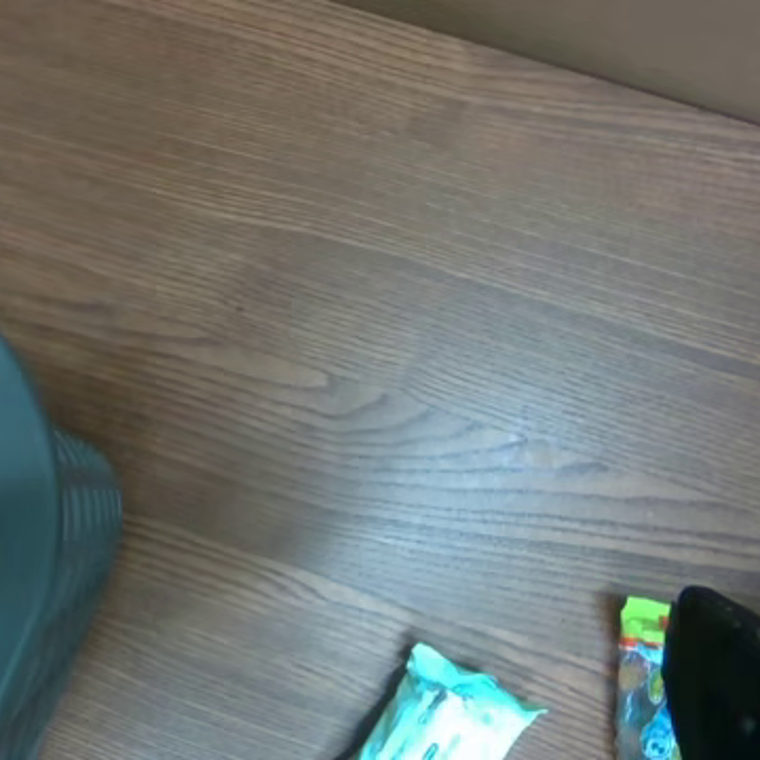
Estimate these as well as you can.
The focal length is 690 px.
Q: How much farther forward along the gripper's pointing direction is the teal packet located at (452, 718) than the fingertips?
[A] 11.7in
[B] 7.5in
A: [B] 7.5in
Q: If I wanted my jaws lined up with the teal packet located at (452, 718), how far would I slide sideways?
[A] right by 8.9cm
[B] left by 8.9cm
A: [A] right by 8.9cm
